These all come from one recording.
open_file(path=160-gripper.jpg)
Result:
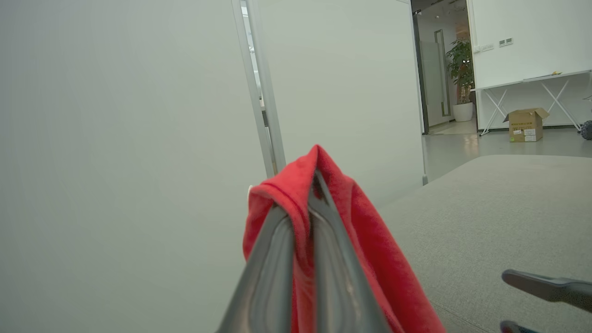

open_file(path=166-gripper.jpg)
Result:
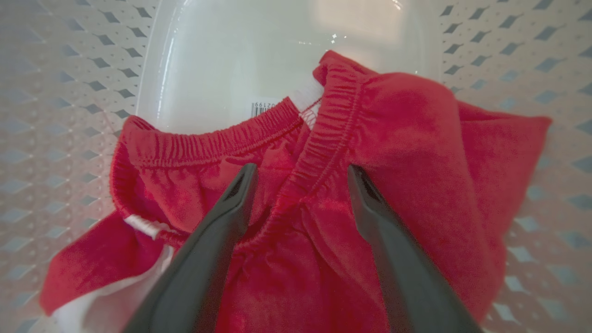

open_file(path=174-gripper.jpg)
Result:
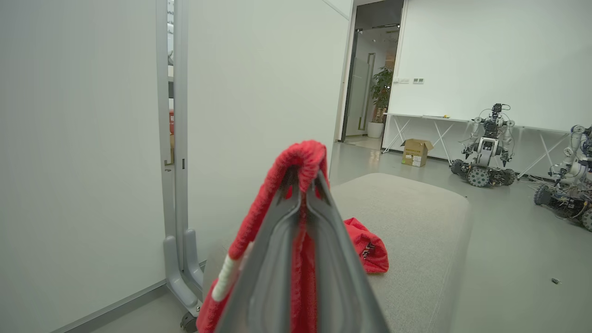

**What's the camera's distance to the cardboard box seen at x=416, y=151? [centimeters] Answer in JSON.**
{"value_cm": 323}

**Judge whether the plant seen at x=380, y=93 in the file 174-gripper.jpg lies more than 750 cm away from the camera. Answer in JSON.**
{"value": false}

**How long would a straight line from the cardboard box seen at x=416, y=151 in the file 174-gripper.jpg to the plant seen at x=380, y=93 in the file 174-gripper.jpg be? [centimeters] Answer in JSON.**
{"value_cm": 213}

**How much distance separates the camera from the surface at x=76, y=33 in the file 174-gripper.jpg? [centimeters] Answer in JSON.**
{"value_cm": 48}

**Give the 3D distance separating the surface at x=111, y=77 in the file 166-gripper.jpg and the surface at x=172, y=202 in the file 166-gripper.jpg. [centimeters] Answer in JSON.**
{"value_cm": 7}

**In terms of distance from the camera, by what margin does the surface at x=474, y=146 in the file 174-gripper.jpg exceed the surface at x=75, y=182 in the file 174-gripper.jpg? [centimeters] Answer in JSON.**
{"value_cm": 239}

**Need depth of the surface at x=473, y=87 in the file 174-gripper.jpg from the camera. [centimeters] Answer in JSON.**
{"value_cm": 314}

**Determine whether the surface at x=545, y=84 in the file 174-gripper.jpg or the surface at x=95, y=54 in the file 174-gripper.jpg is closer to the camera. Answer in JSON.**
{"value": "surface at x=95, y=54 in the file 174-gripper.jpg"}

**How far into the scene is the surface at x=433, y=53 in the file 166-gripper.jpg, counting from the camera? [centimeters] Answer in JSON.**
{"value_cm": 15}

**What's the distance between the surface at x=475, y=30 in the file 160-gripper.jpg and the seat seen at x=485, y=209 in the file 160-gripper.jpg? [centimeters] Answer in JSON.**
{"value_cm": 388}

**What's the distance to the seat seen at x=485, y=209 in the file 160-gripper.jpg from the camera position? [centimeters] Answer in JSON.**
{"value_cm": 58}

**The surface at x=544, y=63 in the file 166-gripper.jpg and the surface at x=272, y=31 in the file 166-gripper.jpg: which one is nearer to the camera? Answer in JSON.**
{"value": "surface at x=544, y=63 in the file 166-gripper.jpg"}

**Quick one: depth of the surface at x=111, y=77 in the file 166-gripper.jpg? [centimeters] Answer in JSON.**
{"value_cm": 11}

